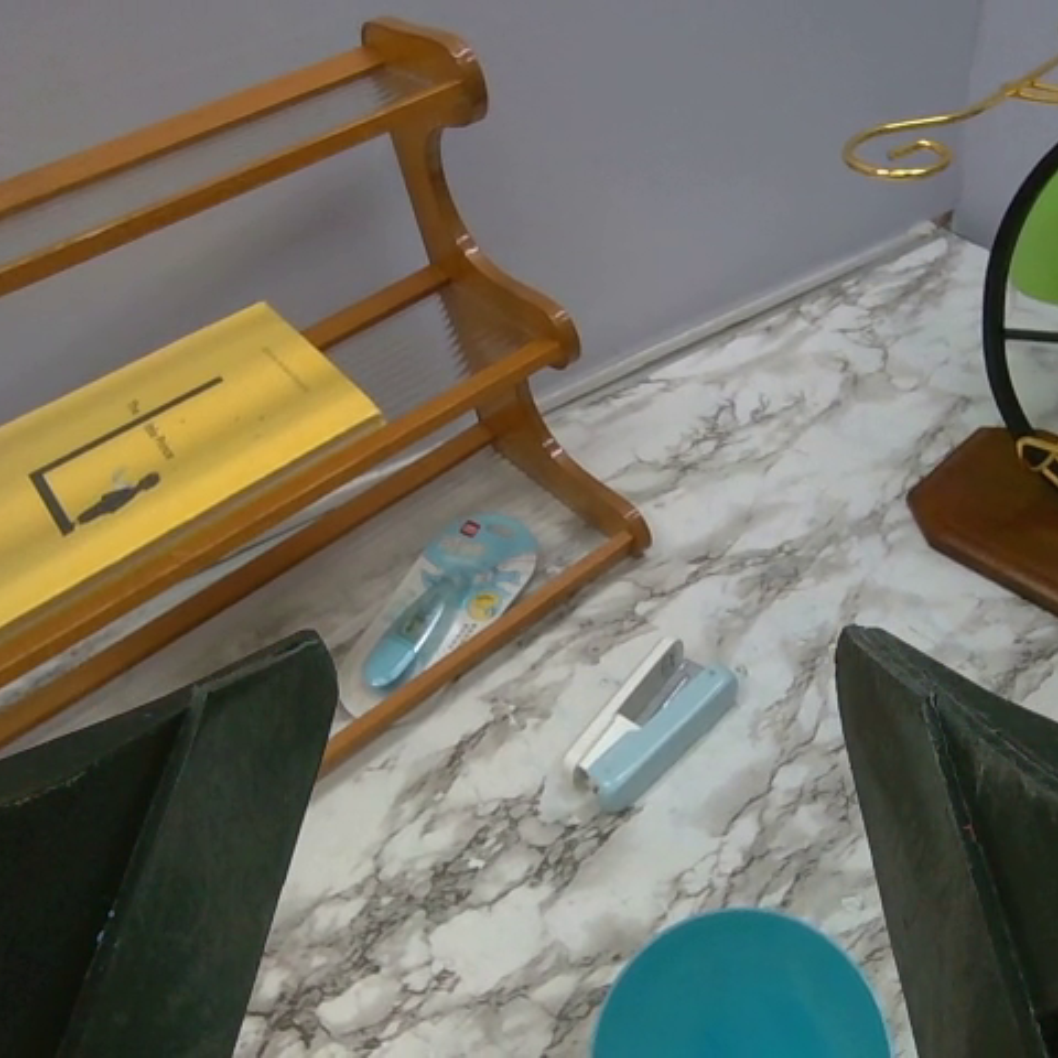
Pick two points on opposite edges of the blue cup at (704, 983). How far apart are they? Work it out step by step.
True span ≈ 7.2 cm
Endpoints: (616, 983), (867, 983)
Apparent span = 867 - 616 = 251 px
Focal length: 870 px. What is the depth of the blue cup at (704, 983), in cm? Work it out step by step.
Depth = focal length × true span / apparent span = 870 × 7.2 / 251 = 25.0 cm
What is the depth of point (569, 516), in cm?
61.5
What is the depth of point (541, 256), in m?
0.653
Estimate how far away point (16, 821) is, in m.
0.072
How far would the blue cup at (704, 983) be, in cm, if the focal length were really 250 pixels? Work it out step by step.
Depth = focal length × true span / apparent span = 250 × 7.2 / 251 = 7.2 cm
